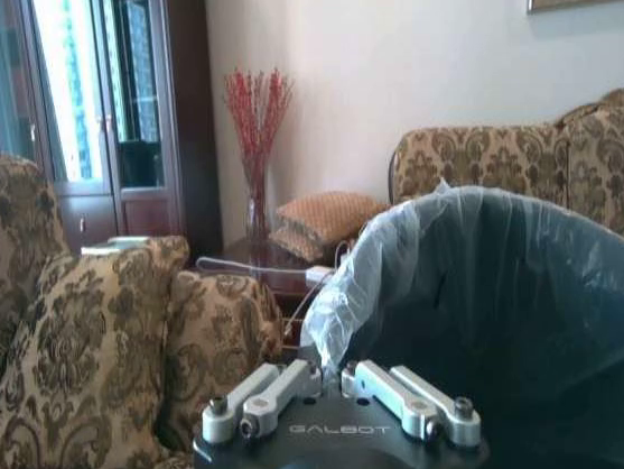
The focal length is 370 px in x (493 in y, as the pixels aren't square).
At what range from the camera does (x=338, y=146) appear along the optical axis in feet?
7.053

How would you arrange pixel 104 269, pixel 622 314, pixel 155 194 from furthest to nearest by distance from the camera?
pixel 155 194 → pixel 104 269 → pixel 622 314

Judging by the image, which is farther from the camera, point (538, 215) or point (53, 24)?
point (53, 24)

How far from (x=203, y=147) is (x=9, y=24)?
1.377 m

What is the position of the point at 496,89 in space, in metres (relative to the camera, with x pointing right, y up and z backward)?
(0.961, 0.567, -1.891)

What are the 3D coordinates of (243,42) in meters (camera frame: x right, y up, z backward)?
(-0.421, 0.889, -2.233)

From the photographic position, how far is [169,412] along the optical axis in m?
0.817

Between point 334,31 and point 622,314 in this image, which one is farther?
point 334,31

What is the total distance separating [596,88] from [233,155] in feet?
6.507

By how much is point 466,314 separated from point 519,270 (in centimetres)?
3.8

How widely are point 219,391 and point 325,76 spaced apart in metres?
1.648

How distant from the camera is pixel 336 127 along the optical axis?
7.026 feet

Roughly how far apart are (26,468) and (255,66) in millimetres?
1892

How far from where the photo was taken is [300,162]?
7.298 ft

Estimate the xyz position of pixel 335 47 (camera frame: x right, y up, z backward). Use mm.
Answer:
(135, 806, -2090)

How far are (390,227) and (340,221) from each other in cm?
147.8

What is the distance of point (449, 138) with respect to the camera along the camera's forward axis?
5.648 feet

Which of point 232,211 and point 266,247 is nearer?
point 266,247

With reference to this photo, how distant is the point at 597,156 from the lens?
61.70 inches

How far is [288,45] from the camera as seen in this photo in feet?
7.089

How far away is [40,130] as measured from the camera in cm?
223.8

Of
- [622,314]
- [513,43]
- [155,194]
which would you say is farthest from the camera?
[155,194]

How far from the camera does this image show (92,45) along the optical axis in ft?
6.643
